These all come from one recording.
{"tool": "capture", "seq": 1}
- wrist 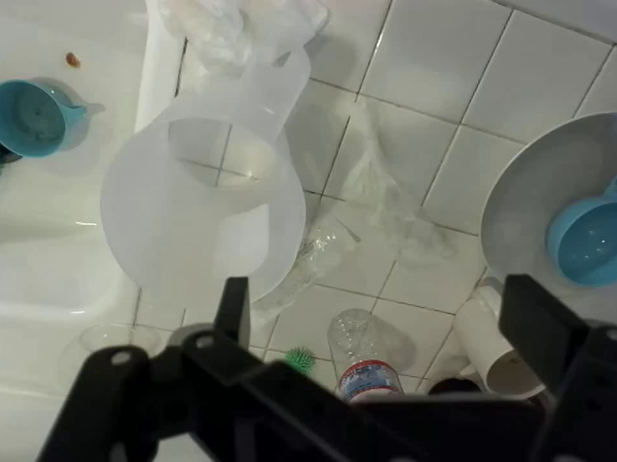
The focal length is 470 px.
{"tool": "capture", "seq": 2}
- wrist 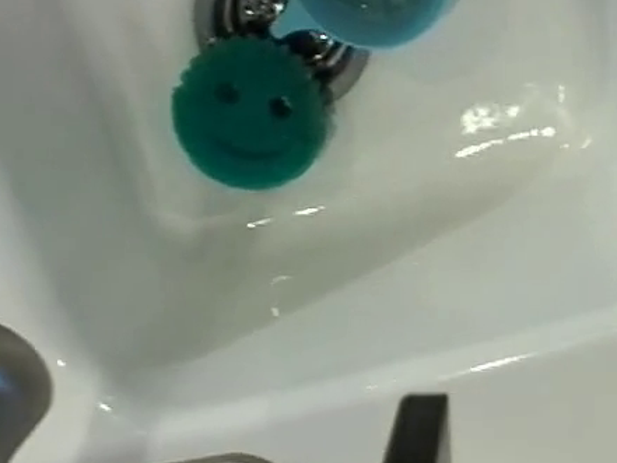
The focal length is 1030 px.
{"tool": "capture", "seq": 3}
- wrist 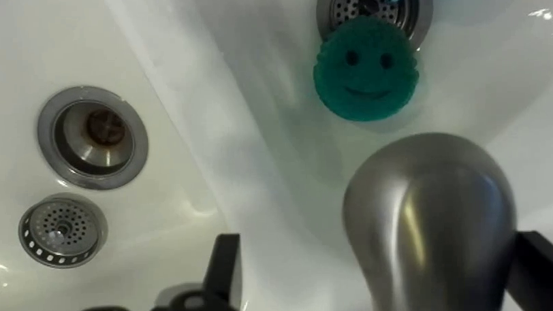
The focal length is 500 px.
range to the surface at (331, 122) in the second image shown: 72.5 cm
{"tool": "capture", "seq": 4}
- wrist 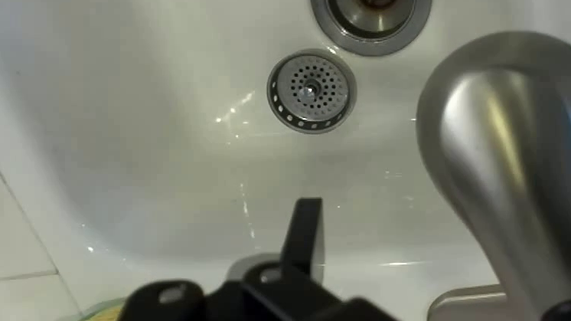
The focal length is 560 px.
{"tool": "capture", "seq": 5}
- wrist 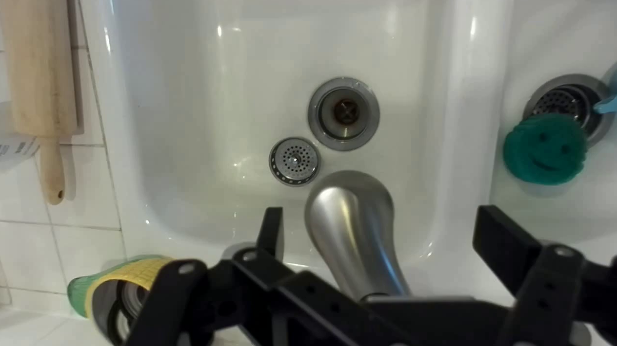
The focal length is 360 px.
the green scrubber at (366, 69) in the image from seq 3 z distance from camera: 48.1 cm
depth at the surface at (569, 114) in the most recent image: 49.5 cm
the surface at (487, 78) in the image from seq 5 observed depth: 35.2 cm
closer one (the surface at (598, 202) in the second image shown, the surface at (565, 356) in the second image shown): the surface at (565, 356) in the second image shown
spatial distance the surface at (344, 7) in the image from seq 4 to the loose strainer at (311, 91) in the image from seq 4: 8.6 cm
